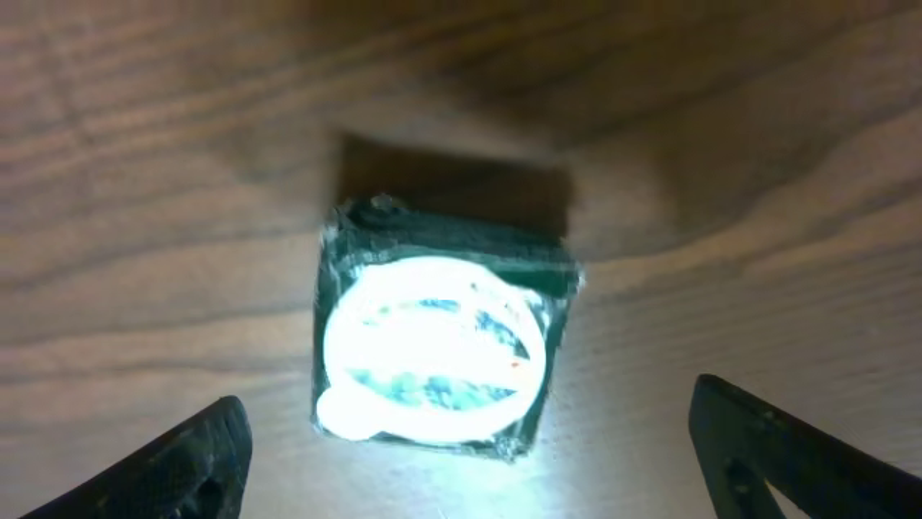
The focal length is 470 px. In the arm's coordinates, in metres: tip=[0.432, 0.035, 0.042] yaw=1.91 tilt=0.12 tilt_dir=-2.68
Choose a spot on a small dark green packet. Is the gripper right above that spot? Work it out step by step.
Small dark green packet: pixel (438, 346)
Going straight down, the gripper lands at: (457, 385)
Offset right in the picture: about -0.005 m
Offset up in the picture: about 0.010 m
Picture right, in the arm's axes = (cos(yaw), sin(yaw)) = (cos(1.91), sin(1.91)) = (-0.333, 0.943)
Picture up, in the arm's axes = (-sin(yaw), cos(yaw)) = (-0.943, -0.333)
Move = offset right * picture right + offset up * picture up = -0.005 * (-0.333, 0.943) + 0.010 * (-0.943, -0.333) = (-0.008, -0.008) m
Target = tip + move = (0.432, 0.035) + (-0.008, -0.008) = (0.424, 0.027) m
Length of the move = sqrt((-0.008)^2 + (-0.008)^2) = 0.011 m
Lined up (within 0.02 m)? 0.011 < 0.02, so yes
